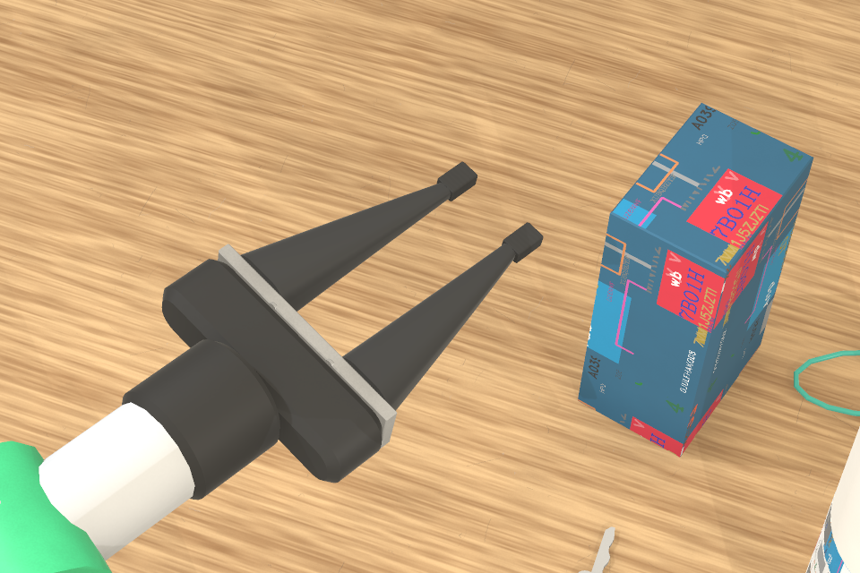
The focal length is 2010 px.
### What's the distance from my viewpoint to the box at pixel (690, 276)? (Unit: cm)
95.2 cm or so.

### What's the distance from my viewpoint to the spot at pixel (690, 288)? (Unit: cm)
95.9 cm or so.

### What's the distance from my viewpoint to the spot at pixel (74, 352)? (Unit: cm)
108.3 cm or so.

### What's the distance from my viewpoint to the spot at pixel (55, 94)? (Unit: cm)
120.2 cm or so.

